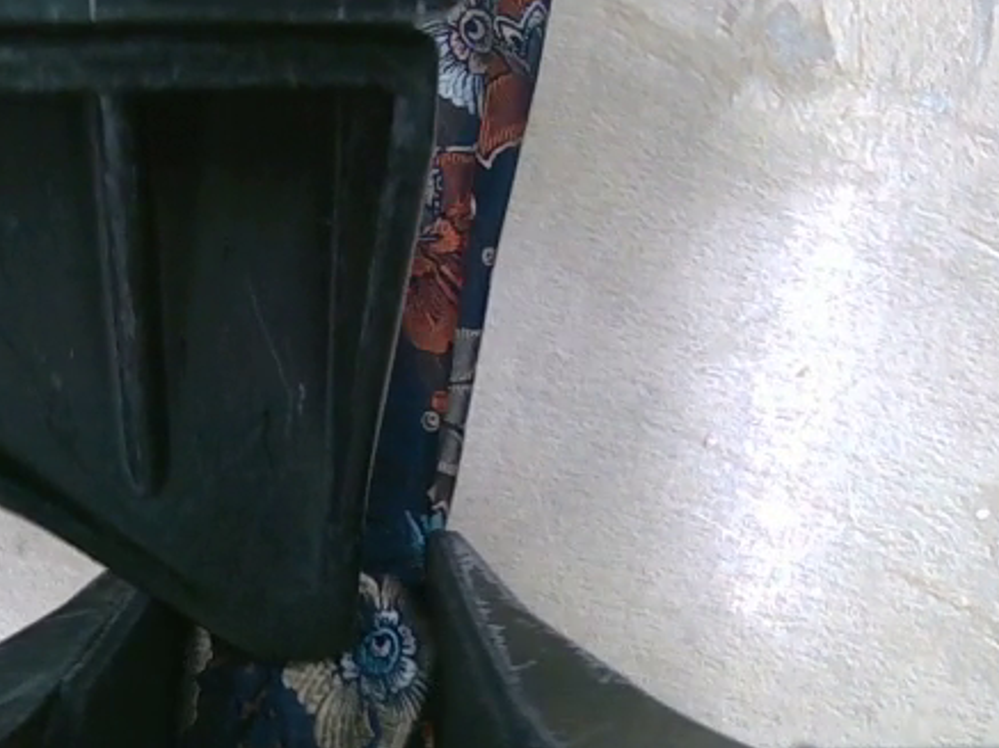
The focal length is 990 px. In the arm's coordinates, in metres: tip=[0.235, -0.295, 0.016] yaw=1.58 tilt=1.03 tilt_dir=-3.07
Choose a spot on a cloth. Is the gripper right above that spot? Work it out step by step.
Cloth: pixel (302, 735)
Going straight down, the gripper lands at: (312, 553)
Gap right in the image ≈ 0.002 m
Gap up in the image ≈ -0.023 m
Image right, in the arm's axes = (cos(yaw), sin(yaw)) = (cos(1.58), sin(1.58)) = (-0.009, 1.000)
Image up, in the arm's axes = (-sin(yaw), cos(yaw)) = (-1.000, -0.009)
Move = gap right × image right + gap up × image up = 0.002 × (-0.009, 1.000) + (-0.023) × (-1.000, -0.009) = (0.023, 0.002) m
New position = tip + move = (0.235, -0.295) + (0.023, 0.002) = (0.258, -0.293) m
Distance to move = √(0.023² + 0.002²) = 0.023 m
Lined up (within 0.02 m)? 0.023 ≥ 0.02, so no
